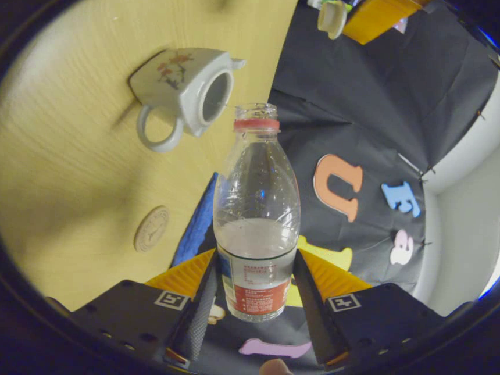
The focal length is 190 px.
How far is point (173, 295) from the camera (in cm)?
6.3
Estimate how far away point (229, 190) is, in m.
0.107
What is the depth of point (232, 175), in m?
0.108
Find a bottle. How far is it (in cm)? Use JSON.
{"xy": [257, 198], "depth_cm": 10.4}
